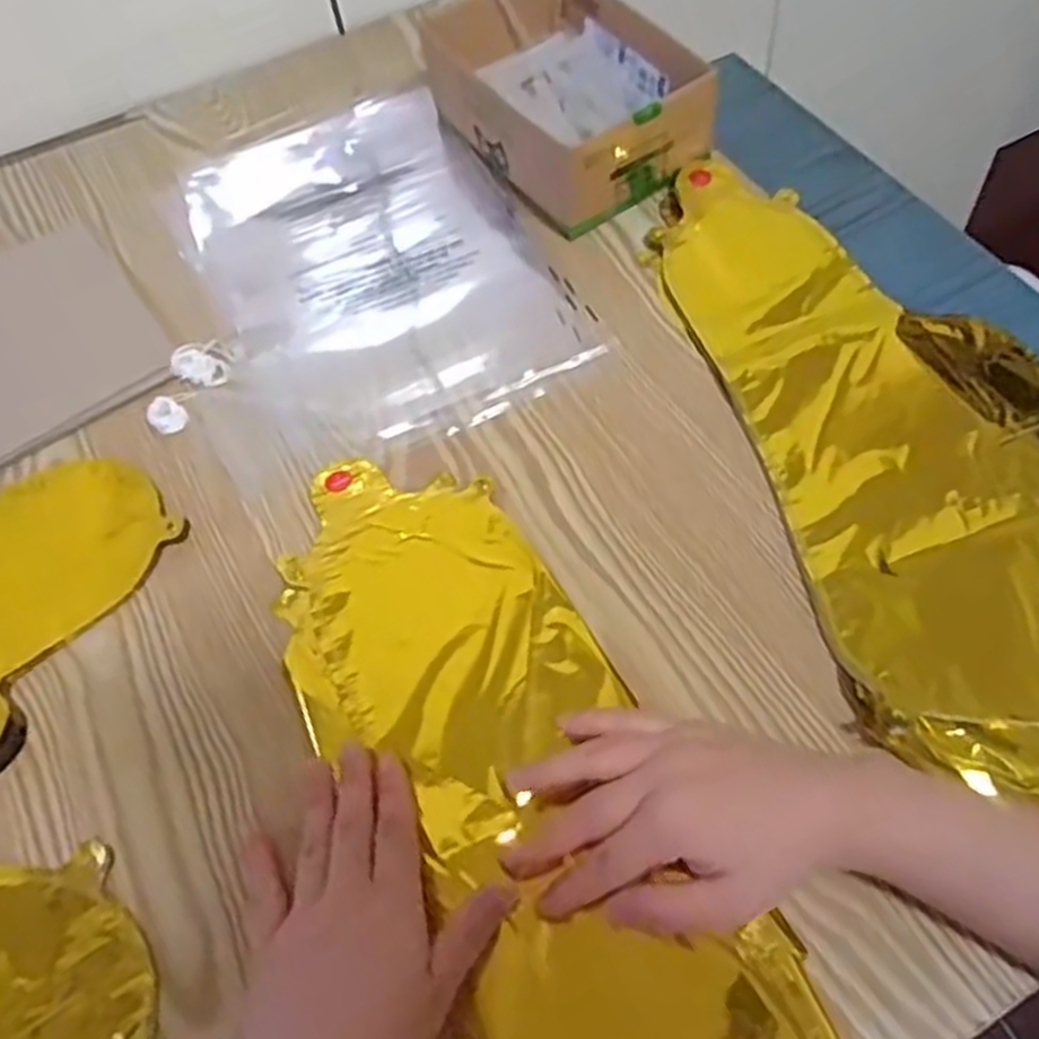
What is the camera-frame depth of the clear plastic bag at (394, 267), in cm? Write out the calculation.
Opposite edges: (196, 415), (550, 275)
Actual size across the line of sight ≈ 25.2 cm
Size in the image = sqrt((550 - 196)^2 + (415 - 275)^2) = 381 px
Focal length ≈ 890 px
Distance from the camera = focal length * actual size / size in the image = 890 * 25.2 / 381 = 58.9 cm
